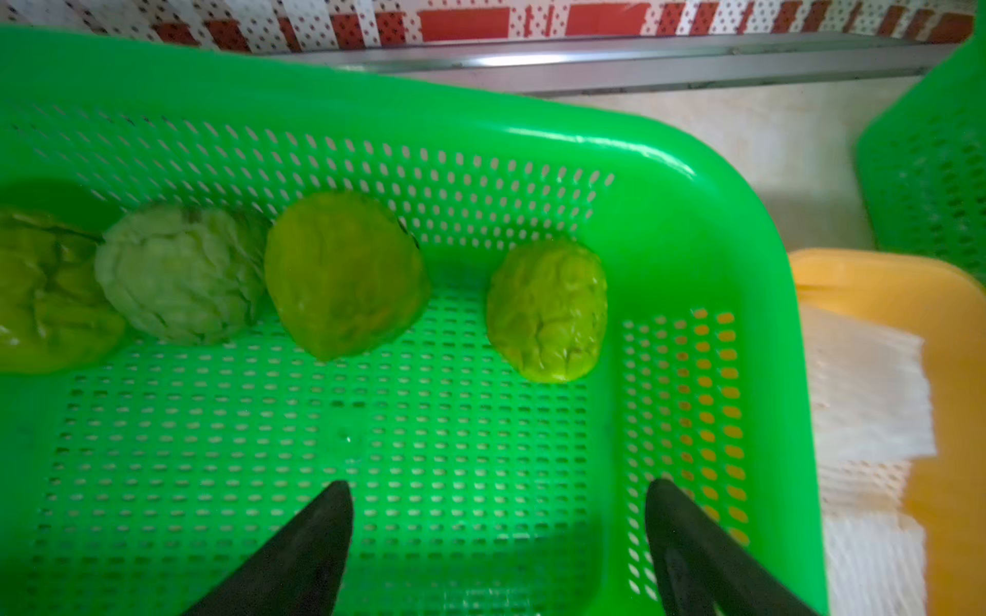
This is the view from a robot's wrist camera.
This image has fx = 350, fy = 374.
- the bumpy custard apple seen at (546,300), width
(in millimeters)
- It measures about 56mm.
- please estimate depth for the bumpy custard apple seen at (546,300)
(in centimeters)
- I'd say 15.0cm.
